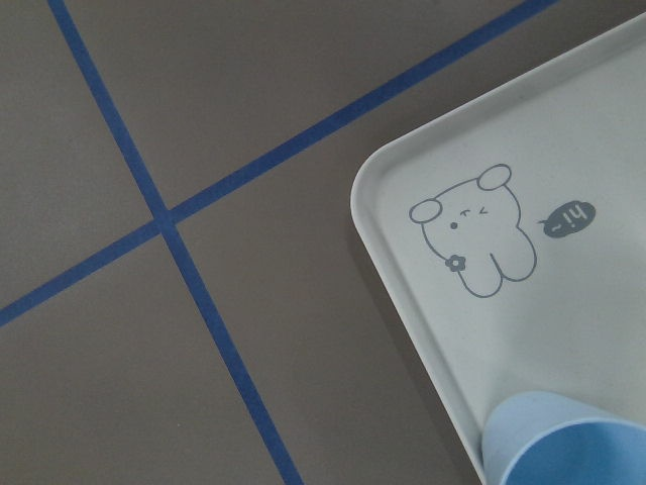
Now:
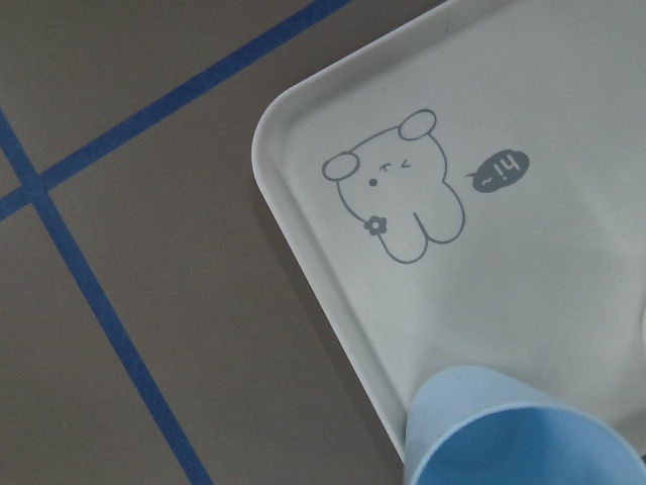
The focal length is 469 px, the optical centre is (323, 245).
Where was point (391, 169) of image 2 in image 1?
[470, 214]
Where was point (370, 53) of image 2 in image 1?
[455, 116]
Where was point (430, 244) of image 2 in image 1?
[504, 281]
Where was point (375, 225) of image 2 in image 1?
[455, 263]
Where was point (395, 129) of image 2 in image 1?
[474, 181]
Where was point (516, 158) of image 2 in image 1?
[583, 208]
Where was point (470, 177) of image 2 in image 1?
[542, 224]
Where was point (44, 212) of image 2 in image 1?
[172, 242]
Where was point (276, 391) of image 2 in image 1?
[362, 405]
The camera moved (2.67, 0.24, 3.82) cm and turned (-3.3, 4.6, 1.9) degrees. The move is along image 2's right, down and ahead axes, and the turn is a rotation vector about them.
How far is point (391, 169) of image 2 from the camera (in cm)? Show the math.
In image 1: (470, 214)
Lens distortion: small
Without the rotation = (470, 214) rotated by (3.3, -4.6, -1.9) degrees = (429, 184)
Parallax in x = 429 − 391 = 38 px
Pixels from centre = 429 − 323 = 106 px
Depth = (focal length × move right − pixels from centre × move ahead) ÷ parallax = (469 × 2.67 − 106 × 3.82) ÷ 38 = (1252.23 − 404.92) ÷ 38 = 847.31 ÷ 38 = 22.3 cm
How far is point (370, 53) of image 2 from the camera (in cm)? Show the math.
In image 1: (455, 116)
Lens distortion: small
Without the rotation = (455, 116) rotated by (3.3, -4.6, -1.9) degrees = (412, 85)
Parallax in x = 412 − 370 = 42 px
Pixels from centre = 412 − 323 = 89 px
Depth = (focal length × move right − pixels from centre × move ahead) ÷ parallax = (469 × 2.67 − 89 × 3.82) ÷ 42 = (1252.23 − 339.98) ÷ 42 = 912.25 ÷ 42 = 21.7 cm
